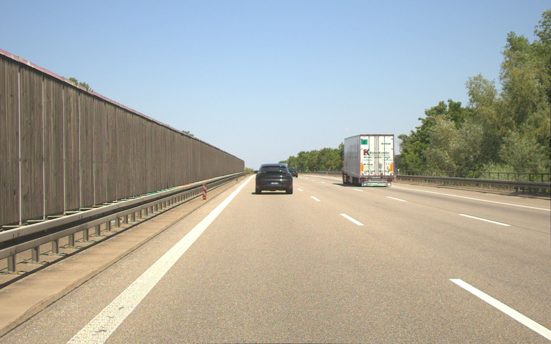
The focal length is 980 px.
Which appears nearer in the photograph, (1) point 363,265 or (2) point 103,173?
(1) point 363,265

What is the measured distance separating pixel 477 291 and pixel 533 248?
696cm

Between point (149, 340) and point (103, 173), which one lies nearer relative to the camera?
point (149, 340)

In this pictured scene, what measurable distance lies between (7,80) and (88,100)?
7246 mm

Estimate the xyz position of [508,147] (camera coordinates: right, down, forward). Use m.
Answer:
(17.20, -1.56, 72.04)

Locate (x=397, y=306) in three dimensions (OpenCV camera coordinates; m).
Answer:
(1.37, 1.51, 10.84)

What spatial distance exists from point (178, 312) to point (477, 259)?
25.4ft

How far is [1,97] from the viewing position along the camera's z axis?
52.5ft

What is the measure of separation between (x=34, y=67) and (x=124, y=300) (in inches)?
330

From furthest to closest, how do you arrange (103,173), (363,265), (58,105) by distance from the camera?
(103,173)
(58,105)
(363,265)

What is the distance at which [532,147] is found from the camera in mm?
65030

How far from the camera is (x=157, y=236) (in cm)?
1975

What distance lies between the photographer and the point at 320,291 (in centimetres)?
1219

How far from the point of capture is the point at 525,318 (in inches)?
397

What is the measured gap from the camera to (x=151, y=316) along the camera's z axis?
993cm

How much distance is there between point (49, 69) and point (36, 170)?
2.26 m

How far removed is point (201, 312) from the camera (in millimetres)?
10248

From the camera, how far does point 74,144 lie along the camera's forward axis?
2191 cm

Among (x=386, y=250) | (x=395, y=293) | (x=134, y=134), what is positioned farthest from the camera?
(x=134, y=134)

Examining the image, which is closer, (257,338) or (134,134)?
(257,338)

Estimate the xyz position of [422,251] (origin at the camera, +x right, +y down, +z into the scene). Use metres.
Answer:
(2.72, 1.51, 18.07)

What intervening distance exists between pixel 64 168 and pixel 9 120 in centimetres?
458

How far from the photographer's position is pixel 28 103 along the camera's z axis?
58.4 ft
